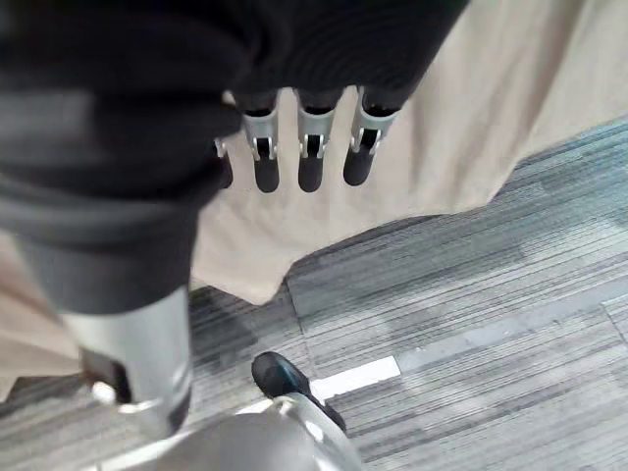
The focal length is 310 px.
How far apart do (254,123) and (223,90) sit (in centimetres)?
8.8

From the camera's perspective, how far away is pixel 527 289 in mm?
548

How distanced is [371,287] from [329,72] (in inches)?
20.64

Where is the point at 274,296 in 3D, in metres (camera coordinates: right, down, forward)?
(-0.063, 0.084, 0.588)

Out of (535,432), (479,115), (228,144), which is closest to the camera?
(228,144)

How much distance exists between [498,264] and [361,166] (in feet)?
1.691

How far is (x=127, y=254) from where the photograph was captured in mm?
64

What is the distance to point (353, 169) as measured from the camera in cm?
16.8

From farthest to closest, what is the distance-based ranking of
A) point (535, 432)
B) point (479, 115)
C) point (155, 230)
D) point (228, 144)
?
point (535, 432) > point (479, 115) > point (228, 144) > point (155, 230)

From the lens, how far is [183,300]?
0.085 meters

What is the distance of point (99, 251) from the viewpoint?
0.060 meters

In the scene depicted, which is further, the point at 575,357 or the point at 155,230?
the point at 575,357

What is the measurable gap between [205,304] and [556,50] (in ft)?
1.912

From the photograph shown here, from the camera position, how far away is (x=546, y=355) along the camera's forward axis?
0.519 metres

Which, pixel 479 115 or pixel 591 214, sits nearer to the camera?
pixel 479 115

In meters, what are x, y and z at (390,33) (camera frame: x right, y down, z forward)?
(0.017, -0.045, 0.063)

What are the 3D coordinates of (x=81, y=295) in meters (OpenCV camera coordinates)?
(-0.048, 0.009, 0.065)

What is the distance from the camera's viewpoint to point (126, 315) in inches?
2.88

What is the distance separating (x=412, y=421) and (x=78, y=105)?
594mm

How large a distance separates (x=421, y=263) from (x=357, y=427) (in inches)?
12.09

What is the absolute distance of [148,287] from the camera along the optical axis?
0.072 m

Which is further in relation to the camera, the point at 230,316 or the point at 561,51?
the point at 230,316

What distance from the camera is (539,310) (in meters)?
0.538
